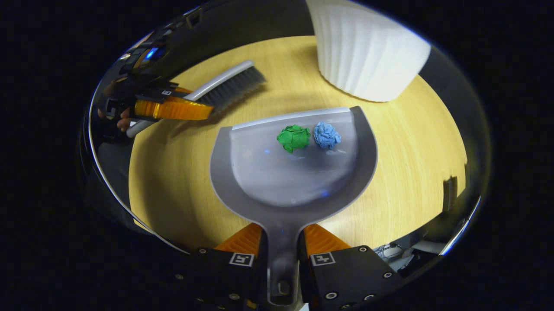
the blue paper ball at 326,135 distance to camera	16 centimetres
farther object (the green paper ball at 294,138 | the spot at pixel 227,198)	the green paper ball at 294,138
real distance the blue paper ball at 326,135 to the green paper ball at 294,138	4 centimetres
